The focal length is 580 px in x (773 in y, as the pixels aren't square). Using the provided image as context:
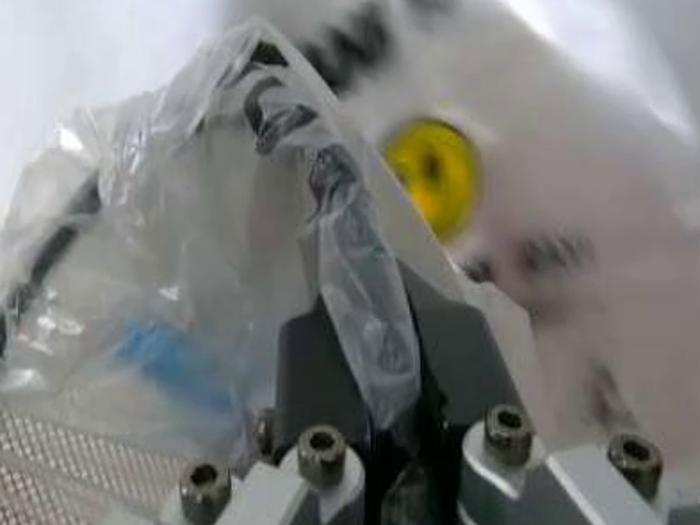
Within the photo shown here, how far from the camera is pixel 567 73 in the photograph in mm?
279

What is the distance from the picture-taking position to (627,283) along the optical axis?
0.947 feet

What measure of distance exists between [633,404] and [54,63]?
20.36 inches

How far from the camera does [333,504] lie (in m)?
0.087

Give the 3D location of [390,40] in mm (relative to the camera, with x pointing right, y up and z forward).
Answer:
(26, 106, 377)

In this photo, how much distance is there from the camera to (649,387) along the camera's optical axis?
0.295 meters

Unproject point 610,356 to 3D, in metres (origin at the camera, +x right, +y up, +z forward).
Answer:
(0.135, -0.037, 0.310)

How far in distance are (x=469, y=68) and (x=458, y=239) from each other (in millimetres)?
82

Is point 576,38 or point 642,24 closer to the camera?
point 576,38

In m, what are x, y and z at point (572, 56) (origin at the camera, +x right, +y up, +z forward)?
(0.101, 0.070, 0.274)

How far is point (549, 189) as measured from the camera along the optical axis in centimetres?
30.8

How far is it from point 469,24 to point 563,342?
0.466 ft

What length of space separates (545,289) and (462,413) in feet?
0.820

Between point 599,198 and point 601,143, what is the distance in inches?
0.81

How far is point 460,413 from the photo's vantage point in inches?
3.88

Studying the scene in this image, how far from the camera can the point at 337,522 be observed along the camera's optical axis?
0.086 m

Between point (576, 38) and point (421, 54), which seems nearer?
point (576, 38)

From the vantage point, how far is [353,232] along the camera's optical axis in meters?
0.116

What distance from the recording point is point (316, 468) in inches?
3.45

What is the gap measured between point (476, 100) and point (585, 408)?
146 mm
